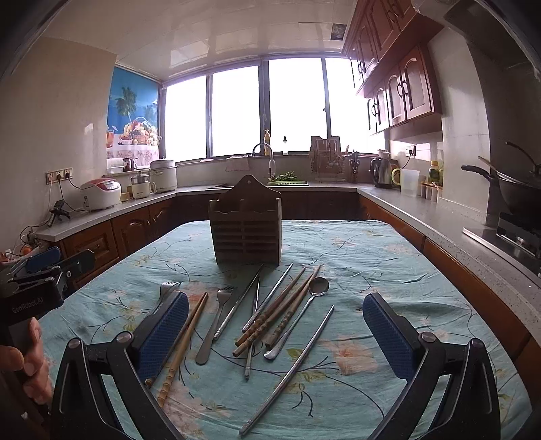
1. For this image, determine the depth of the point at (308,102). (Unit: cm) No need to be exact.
187
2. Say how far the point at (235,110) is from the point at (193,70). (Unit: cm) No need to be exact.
85
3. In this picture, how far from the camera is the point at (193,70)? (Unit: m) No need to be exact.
1.83
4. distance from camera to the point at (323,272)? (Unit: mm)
396
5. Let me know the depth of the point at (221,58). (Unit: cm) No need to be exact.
170
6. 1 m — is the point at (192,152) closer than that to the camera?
No.
